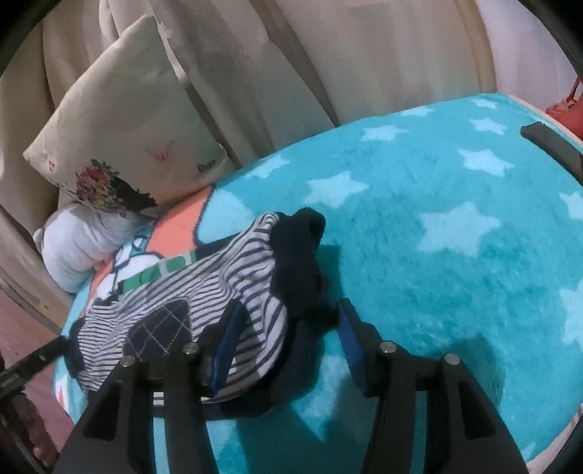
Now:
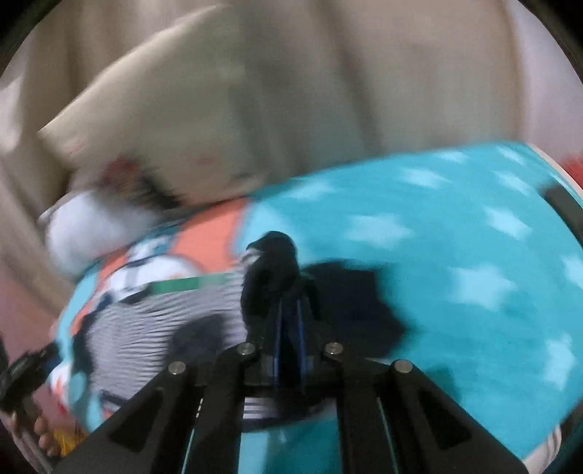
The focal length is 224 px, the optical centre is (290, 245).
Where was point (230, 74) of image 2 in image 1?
[174, 70]
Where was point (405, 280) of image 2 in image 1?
[368, 235]
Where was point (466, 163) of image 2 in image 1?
[434, 114]
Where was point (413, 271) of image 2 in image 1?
[377, 224]
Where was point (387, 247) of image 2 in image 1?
[347, 204]
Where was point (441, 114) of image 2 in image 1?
[400, 71]
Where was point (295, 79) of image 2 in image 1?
[239, 62]
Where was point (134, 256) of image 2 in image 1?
[118, 260]
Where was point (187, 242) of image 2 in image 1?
[160, 237]
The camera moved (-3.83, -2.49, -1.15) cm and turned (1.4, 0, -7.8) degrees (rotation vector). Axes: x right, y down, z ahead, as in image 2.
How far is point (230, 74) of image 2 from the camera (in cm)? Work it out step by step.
Match in image 1: (174, 70)
Lens distortion: too large to triangulate
Estimated depth ≈ 18.9 cm
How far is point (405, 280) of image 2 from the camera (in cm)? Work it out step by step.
Match in image 1: (368, 235)
Lens distortion: too large to triangulate
Estimated depth ≈ 16.7 cm
